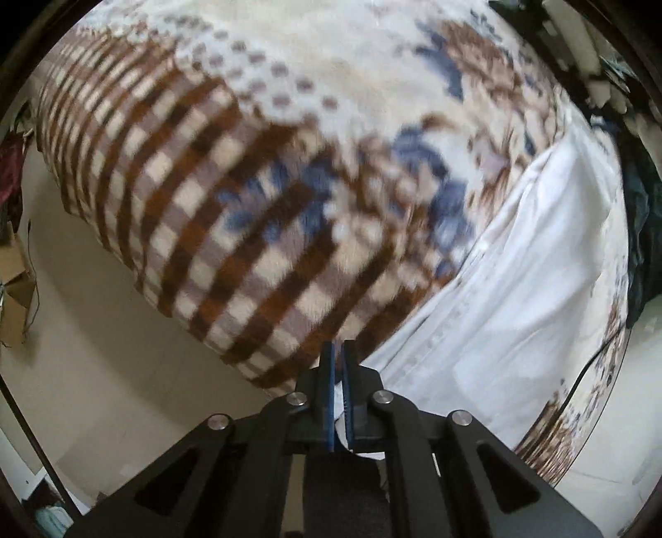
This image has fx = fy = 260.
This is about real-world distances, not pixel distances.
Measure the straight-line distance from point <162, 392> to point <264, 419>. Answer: 68.3 cm.
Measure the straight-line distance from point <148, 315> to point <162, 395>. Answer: 22.4 cm.
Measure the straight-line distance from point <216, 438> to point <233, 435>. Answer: 0.6 cm.
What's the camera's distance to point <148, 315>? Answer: 51.4 cm.
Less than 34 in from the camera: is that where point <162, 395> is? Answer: Yes.
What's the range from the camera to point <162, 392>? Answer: 52.2 cm.
